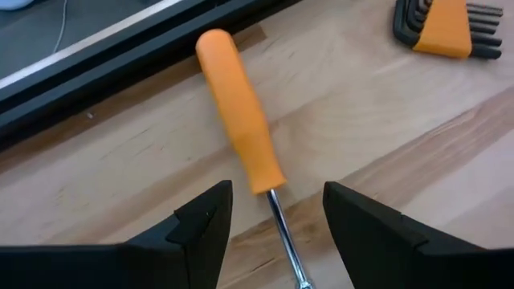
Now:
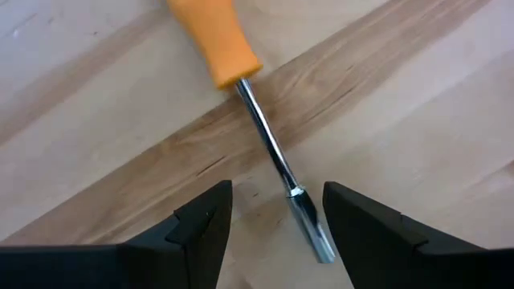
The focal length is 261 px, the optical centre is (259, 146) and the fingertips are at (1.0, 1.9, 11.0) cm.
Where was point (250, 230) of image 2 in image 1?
out of view
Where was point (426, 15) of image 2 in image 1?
[437, 154]
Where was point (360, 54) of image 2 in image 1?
[385, 182]
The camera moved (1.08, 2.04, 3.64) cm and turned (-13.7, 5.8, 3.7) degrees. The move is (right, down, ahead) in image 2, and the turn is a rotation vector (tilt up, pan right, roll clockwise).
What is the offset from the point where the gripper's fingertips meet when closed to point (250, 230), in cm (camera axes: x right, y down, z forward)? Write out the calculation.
Match in image 1: out of view, so can't triangulate
Depth ≈ 11.5 cm
Right of the camera = (x - centre x) × depth / focal length = (250 - 259) × 11.5 / 261 = -0.4 cm
Down from the camera = (y - centre y) × depth / focal length = (230 - 146) × 11.5 / 261 = 3.7 cm
Offset = (right, down, depth) - fingertips = (-0.4, 3.7, 11.5) - (1.0, 1.9, 11.0) = (-1.4, 1.8, 0.5) cm
Between the fingers? no
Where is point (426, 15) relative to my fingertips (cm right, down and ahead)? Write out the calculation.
Match in image 1: (437, 154)
Lens distortion: small
Without the rotation = (437, 154) rotated by (13.7, -5.8, -3.7) degrees = (403, 82)
Disparity in y = 82 - 15 = 67 px
Pixels from centre = 82 - 146 = -64 px
Depth = (focal length × move down - pixels from centre × move ahead) / disparity = (261 × 2.04 - (-64) × 3.64) / 67 = (532.44 - (-232.96)) / 67 = 765.4 / 67 = 11.4 cm
Right of the camera = (x - centre x) × depth / focal length = (426 - 259) × 11.4 / 261 = 7.3 cm
Down from the camera = (y - centre y) × depth / focal length = (15 - 146) × 11.4 / 261 = -5.7 cm
Offset = (right, down, depth) - fingertips = (7.3, -5.7, 11.4) - (1.0, 1.9, 11.0) = (6.3, -7.6, 0.4) cm
Between the fingers? no
